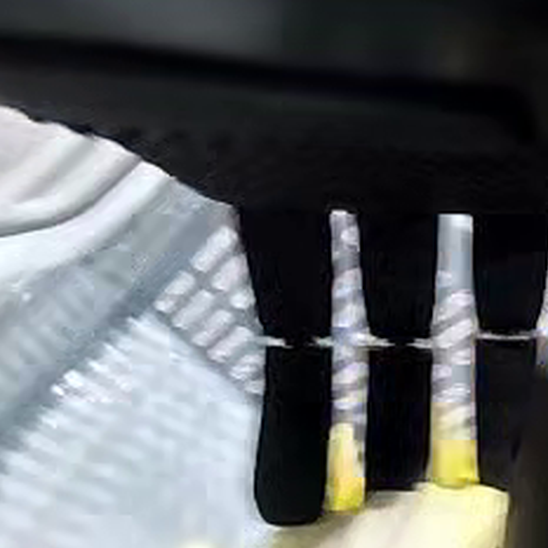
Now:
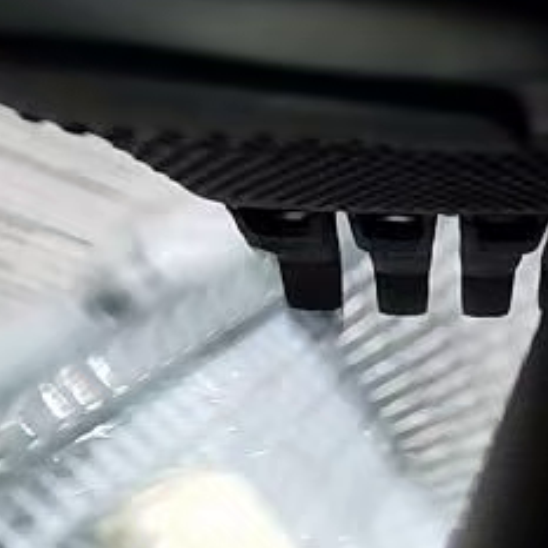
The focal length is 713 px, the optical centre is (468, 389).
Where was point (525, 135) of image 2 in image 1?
on the gripper
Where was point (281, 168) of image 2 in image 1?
on the gripper
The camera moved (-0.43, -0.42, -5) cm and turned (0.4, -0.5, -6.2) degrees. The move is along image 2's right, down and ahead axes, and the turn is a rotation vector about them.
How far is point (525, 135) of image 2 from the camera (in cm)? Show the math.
Same point in image 1: it moves with the camera, so can't triangulate
Depth by eye ≈ 6.1 cm
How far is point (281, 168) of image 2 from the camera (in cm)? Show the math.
Same point in image 1: it moves with the camera, so can't triangulate
Depth by eye ≈ 7.5 cm
